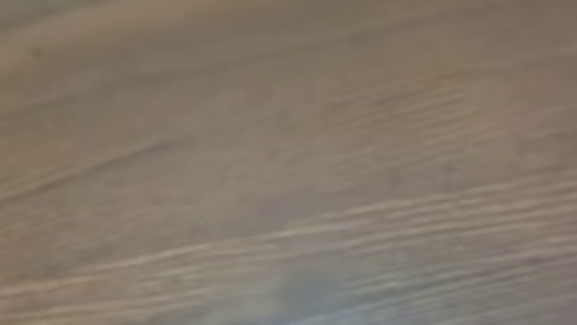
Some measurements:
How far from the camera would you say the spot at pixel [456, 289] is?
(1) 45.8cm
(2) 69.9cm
1

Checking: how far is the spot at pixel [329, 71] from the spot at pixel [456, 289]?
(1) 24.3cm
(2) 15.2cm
1

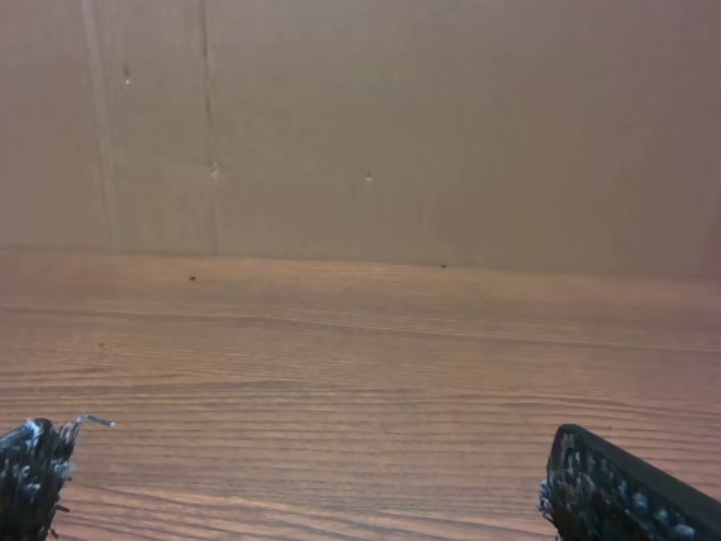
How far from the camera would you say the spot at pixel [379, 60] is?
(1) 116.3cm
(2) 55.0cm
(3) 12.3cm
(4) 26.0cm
2

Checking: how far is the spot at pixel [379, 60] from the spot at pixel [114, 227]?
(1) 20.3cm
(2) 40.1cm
2

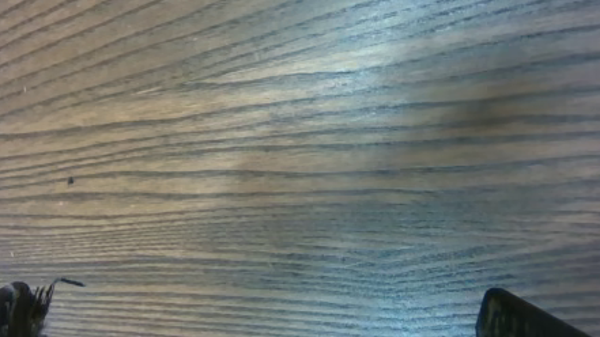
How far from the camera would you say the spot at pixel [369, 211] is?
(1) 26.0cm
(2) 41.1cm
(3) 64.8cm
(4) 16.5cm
4

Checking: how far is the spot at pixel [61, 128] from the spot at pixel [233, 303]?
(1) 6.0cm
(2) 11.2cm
2

